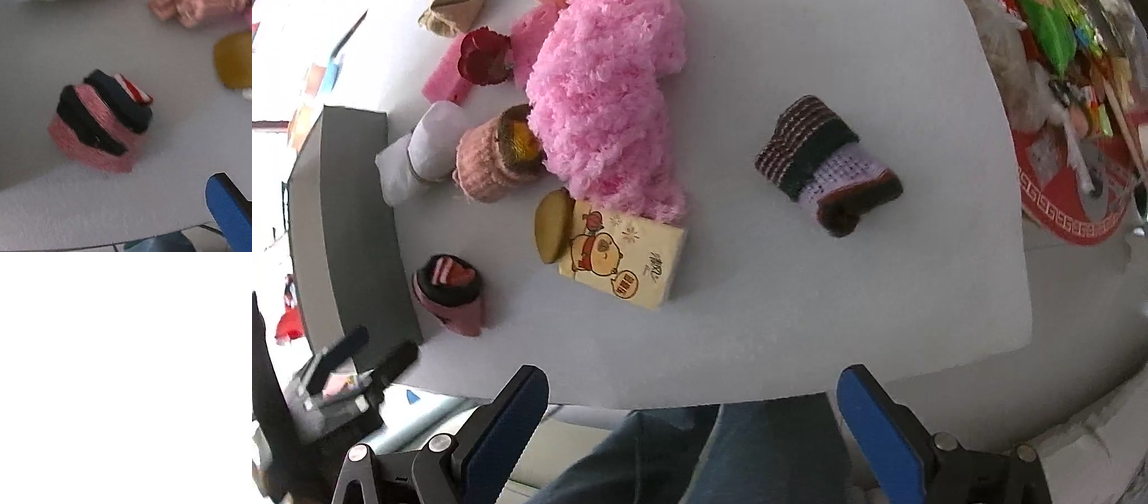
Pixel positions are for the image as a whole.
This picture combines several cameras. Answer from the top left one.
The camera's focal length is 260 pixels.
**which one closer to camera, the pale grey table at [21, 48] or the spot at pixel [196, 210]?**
Comparing how far the pale grey table at [21, 48] and the spot at pixel [196, 210] are from the camera, the nearer is the pale grey table at [21, 48].

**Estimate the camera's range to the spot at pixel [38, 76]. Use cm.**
The estimated depth of the spot at pixel [38, 76] from the camera is 19.2 cm.

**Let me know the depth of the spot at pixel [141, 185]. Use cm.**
The distance from the camera to the spot at pixel [141, 185] is 21.2 cm.

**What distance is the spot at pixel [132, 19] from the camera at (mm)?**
The depth of the spot at pixel [132, 19] is 198 mm.

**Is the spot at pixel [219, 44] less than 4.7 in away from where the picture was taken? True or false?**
false

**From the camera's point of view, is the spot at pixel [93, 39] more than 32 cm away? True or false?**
false

